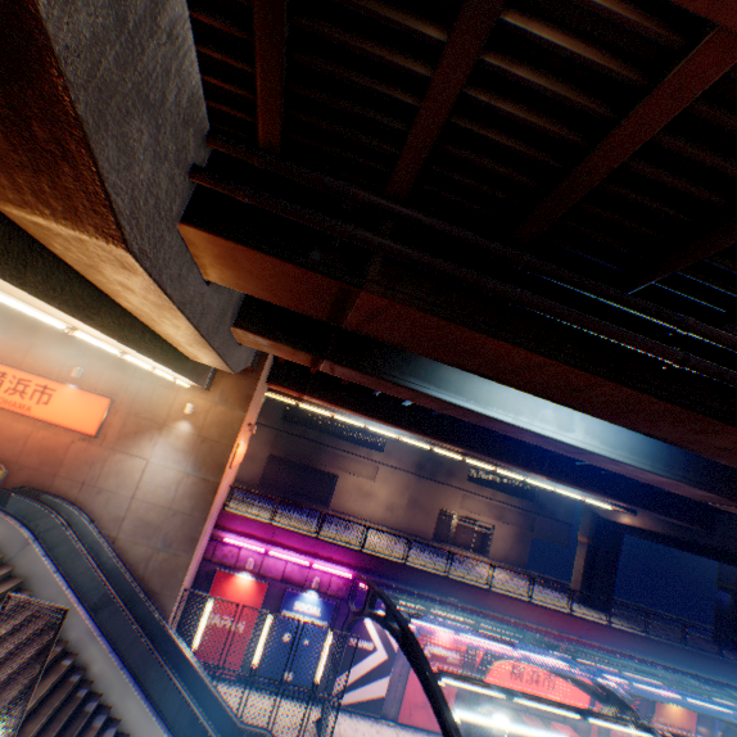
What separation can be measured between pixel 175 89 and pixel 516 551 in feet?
163

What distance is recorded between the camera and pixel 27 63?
2.58 metres

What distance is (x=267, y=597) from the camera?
67.3 ft

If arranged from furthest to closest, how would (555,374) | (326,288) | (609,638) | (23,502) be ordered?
(609,638)
(23,502)
(555,374)
(326,288)

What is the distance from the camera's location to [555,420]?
38.8ft

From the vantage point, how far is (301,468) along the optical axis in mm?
43586

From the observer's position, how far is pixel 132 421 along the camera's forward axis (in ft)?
54.4

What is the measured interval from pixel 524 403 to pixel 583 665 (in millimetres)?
10947

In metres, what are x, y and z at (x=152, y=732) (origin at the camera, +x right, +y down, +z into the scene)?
(-6.05, 10.13, 11.57)

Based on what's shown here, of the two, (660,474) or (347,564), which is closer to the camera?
(660,474)

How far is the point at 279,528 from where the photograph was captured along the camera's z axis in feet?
69.3

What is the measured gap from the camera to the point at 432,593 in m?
21.9

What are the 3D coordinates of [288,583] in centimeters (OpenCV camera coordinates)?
(-406, 1075, 2080)

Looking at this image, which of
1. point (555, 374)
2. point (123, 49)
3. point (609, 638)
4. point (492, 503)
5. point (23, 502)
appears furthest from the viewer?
point (492, 503)

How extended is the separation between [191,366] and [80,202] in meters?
10.2

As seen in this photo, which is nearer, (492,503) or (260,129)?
(260,129)

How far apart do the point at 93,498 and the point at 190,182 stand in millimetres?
15698

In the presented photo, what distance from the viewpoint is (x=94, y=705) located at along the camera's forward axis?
1092cm

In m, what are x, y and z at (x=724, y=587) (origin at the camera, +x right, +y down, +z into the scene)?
(30.65, 18.80, 37.03)

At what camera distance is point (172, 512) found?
16398 mm

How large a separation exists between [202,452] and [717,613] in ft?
149

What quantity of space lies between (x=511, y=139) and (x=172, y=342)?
8.98 m

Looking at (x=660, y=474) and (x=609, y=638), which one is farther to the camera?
(x=609, y=638)
